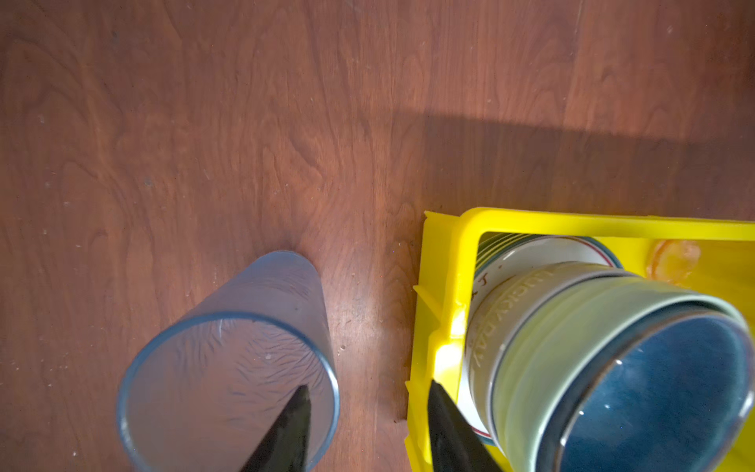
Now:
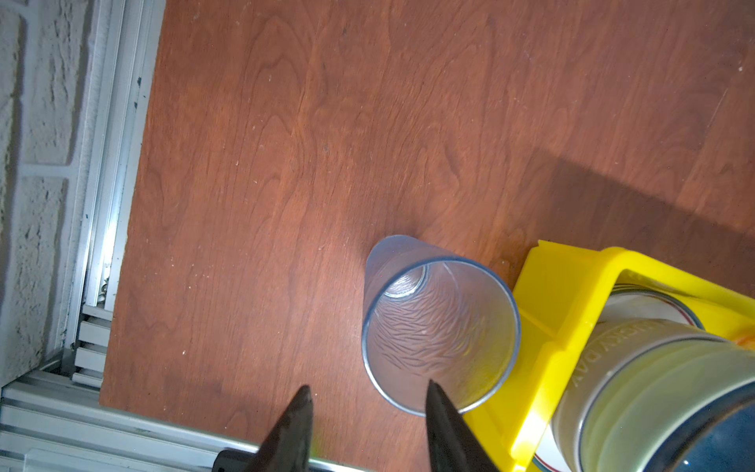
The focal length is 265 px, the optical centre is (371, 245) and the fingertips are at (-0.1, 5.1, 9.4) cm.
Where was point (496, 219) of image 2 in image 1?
[376, 201]
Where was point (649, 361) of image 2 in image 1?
[534, 324]
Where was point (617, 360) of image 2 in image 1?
[508, 330]
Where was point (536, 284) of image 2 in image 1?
[431, 262]
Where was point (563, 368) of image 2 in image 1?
[452, 356]
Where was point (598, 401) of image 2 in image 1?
[498, 378]
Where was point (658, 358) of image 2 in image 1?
[541, 319]
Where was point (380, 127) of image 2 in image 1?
[205, 138]
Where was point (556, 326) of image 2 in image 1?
[442, 310]
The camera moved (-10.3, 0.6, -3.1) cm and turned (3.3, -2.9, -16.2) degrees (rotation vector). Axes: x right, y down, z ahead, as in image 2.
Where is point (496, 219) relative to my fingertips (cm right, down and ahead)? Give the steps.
In image 1: (376, 201)
Lens distortion: small
Without the rotation = (376, 201) rotated by (-3.3, 2.9, 16.2) degrees = (399, 221)
Parallax in x = 399 - 496 = -97 px
Pixels from centre = 399 - 371 = 28 px
Depth = (focal length * move right - pixels from centre * move ahead) / parallax = (265 * (-10.3) - 28 * (-3.1)) / (-97) = (-2729.5 - (-86.8)) / (-97) = -2642.7 / (-97) = 27.2 cm
Right of the camera ≈ 12.8 cm
Down from the camera ≈ -2.5 cm
From the fingertips = (right, down, depth) - fingertips = (12.8, -2.5, 27.2) - (-0.1, 5.1, 9.4) = (12.9, -7.6, 17.8) cm
Between the fingers? no
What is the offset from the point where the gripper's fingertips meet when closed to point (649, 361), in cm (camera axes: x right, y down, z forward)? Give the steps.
In image 1: (534, 324)
Lens distortion: small
Without the rotation = (534, 324) rotated by (-3.3, 2.9, 16.2) degrees = (524, 391)
Parallax in x = 524 - 649 = -125 px
Pixels from centre = 524 - 371 = 153 px
Depth = (focal length * move right - pixels from centre * move ahead) / parallax = (265 * (-10.3) - 153 * (-3.1)) / (-125) = (-2729.5 - (-474.3)) / (-125) = -2255.2 / (-125) = 18.0 cm
Right of the camera ≈ 19.0 cm
Down from the camera ≈ 7.4 cm
From the fingertips = (right, down, depth) - fingertips = (19.0, 7.4, 18.0) - (-0.1, 5.1, 9.4) = (19.1, 2.3, 8.6) cm
Between the fingers? no
